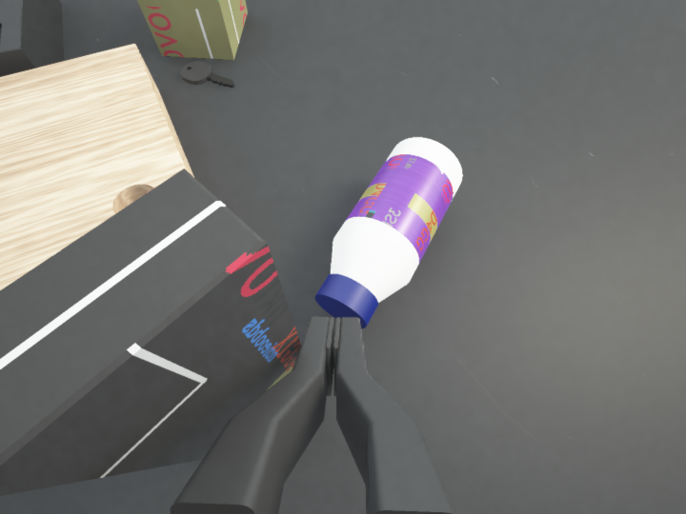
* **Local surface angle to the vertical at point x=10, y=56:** 1 degree
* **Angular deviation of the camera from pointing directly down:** 27 degrees
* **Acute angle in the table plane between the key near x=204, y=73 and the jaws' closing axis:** 23 degrees
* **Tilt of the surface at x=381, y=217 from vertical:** 82 degrees
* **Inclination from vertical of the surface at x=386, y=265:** 51 degrees
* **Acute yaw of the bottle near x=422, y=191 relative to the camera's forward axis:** 26 degrees
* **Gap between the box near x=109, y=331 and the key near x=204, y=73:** 213 mm
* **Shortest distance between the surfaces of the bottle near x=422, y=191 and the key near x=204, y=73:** 149 mm
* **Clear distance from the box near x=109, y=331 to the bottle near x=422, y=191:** 27 mm
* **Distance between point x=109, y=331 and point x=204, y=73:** 295 mm
